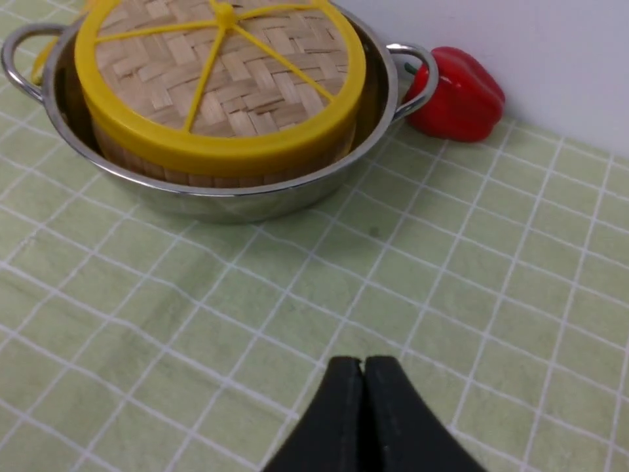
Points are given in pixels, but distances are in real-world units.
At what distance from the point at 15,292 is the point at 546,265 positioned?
0.40 meters

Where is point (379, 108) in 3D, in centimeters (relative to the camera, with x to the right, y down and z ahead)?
(5.4, -10.5, 48.8)

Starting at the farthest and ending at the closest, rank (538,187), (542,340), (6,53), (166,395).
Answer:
(538,187) > (6,53) > (542,340) > (166,395)

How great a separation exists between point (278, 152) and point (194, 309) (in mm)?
128

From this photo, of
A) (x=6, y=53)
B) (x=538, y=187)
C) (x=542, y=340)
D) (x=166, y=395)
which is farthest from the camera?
(x=538, y=187)

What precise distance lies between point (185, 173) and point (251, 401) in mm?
166

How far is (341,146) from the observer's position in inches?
18.12

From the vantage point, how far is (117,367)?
399mm

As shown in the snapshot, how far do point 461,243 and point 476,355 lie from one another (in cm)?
10.3

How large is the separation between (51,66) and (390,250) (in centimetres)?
30.3

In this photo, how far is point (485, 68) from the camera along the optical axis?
0.56 metres

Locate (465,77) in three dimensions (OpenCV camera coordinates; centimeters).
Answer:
(13.2, -13.8, 51.6)

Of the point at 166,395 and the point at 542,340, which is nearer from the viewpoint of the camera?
the point at 166,395

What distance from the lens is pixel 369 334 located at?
0.42 meters

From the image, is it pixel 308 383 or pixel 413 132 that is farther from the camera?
pixel 413 132

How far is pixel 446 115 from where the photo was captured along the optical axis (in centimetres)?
53.0

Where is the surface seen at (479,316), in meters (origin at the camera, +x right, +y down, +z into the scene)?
(0.124, 0.060, 0.439)

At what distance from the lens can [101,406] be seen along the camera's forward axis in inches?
15.05

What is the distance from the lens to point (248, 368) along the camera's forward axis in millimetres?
403

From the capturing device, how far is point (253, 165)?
42.5 cm

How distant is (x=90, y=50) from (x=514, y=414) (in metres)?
0.40

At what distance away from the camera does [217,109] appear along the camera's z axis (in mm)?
430

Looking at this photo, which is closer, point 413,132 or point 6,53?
point 6,53
